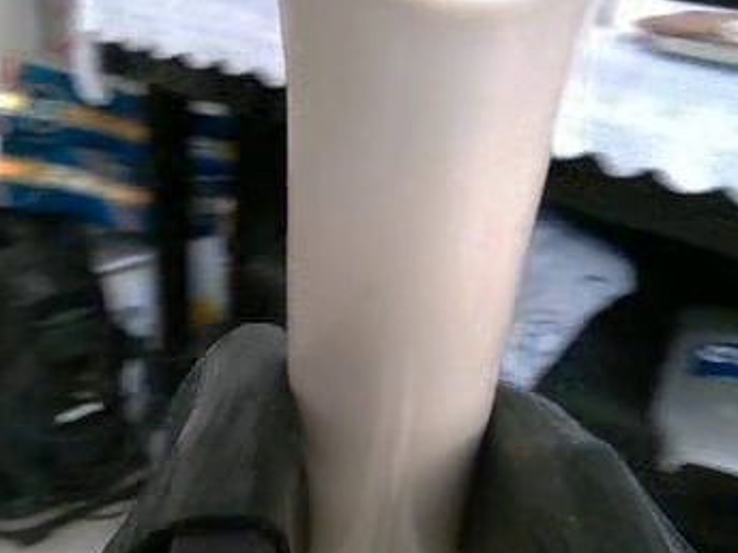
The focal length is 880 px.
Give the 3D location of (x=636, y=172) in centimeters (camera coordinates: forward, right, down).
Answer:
(78.5, 23.0, -8.8)

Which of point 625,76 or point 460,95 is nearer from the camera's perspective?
point 460,95

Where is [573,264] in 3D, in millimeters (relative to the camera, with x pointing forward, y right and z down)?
(879, 200, -10)

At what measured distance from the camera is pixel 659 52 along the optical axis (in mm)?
767

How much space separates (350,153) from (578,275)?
32.65 inches

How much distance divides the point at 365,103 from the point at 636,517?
0.039m

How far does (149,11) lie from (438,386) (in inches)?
42.37

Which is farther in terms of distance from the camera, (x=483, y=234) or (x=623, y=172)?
(x=623, y=172)

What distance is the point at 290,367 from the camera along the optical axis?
8.6 cm

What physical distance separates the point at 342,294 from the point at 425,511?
0.086ft

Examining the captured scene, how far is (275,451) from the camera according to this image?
0.259 feet

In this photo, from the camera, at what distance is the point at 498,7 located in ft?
0.208

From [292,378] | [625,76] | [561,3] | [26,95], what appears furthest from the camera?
[26,95]

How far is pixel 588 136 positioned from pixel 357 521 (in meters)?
0.748

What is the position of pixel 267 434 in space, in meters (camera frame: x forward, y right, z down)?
(0.080, -0.009, 0.015)

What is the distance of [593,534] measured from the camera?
0.222 ft

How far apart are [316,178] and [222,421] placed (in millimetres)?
25

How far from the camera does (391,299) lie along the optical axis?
7.6cm

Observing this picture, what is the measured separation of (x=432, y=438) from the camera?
8.3cm

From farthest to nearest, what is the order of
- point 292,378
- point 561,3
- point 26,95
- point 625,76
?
point 26,95
point 625,76
point 292,378
point 561,3

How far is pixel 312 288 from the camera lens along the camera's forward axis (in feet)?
0.261

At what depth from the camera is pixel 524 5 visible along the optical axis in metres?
0.064
